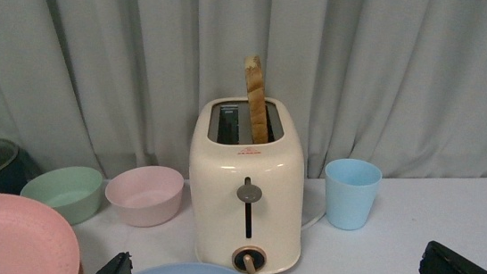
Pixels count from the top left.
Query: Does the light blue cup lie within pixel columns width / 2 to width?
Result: yes
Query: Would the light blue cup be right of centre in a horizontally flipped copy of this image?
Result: no
